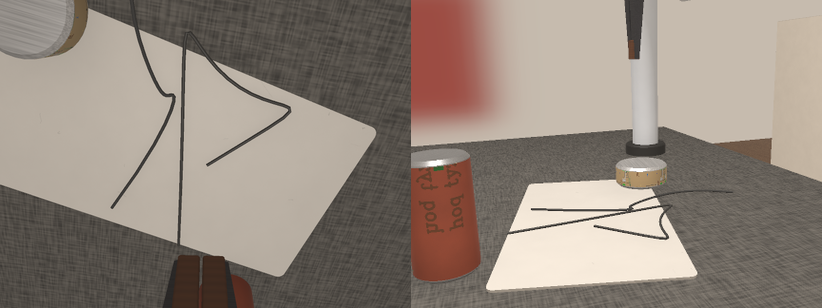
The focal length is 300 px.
**Question:** How much approach distance remains between the fingertips and the can seen at (41, 27)? A rough figure will do.
**Answer:** 17 centimeters

**Question:** If I wanted my jaws lined up with the can seen at (41, 27), how far would I slide sideways? A rough figure will do.
**Answer:** 12 centimeters to the left

**Question:** Please tell me how far I should go up or down in the gripper's frame to center on the can seen at (41, 27). A rough figure will do.
**Answer:** 7 centimeters up

